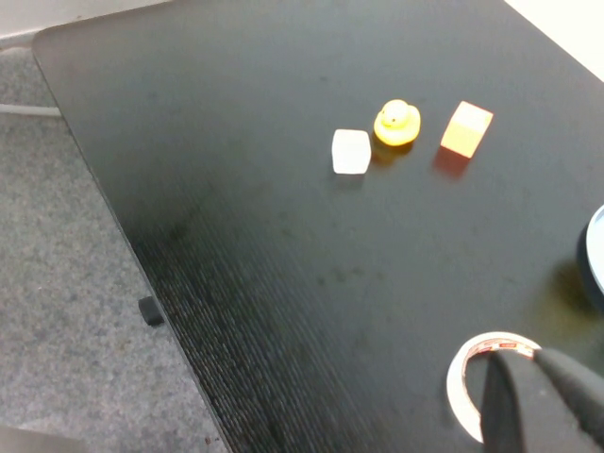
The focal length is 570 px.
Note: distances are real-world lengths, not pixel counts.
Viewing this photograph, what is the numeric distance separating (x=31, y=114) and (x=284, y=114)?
107.6 centimetres

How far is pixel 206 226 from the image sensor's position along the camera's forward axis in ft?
1.686

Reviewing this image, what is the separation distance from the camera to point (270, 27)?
2.262 ft

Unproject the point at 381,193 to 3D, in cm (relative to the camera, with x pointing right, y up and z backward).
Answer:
(8.6, 3.8, -56.1)

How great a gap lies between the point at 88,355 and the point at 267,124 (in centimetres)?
73.5

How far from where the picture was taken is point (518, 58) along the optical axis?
0.714 metres

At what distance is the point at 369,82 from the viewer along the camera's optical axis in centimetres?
65.6

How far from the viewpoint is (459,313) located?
49.4 cm

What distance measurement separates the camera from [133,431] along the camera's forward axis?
1052 mm

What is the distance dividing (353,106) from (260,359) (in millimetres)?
315

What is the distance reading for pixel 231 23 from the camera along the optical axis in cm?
68.5

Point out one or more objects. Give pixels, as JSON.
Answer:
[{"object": "tape roll", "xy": [485, 381]}]

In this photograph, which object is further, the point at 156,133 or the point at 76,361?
the point at 76,361

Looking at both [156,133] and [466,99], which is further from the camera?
[466,99]

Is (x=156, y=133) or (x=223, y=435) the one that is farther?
(x=156, y=133)

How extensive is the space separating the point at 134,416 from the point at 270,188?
701 millimetres

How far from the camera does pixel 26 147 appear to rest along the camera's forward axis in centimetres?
139.7

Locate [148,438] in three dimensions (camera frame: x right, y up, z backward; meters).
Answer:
(-0.266, -0.376, -1.048)
